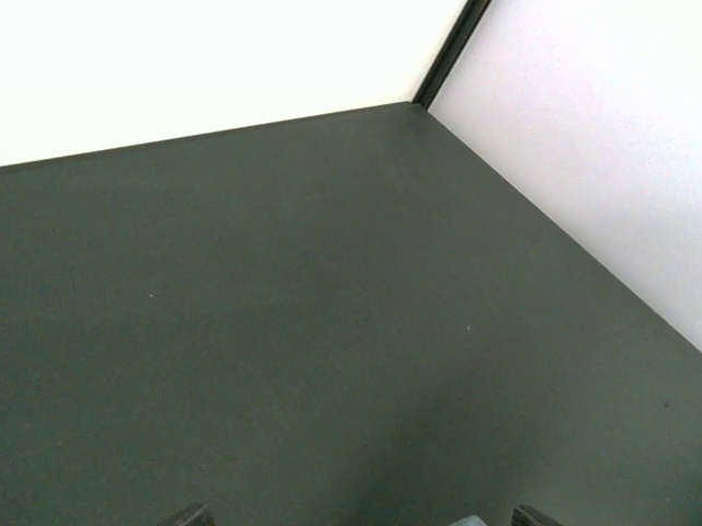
Calculate the distance from the surface at column 19, row 466 to the surface at column 125, row 305. (in millimetres)
138 mm
Can you tell if the surface at column 426, row 174 is more than 300 mm away from the camera?
yes
Which has the larger distance to the camera, the surface at column 125, row 305 or the surface at column 19, row 466?
the surface at column 125, row 305
Quick one: the surface at column 146, row 395 or the surface at column 573, row 167, which is farther out from the camera?
the surface at column 573, row 167
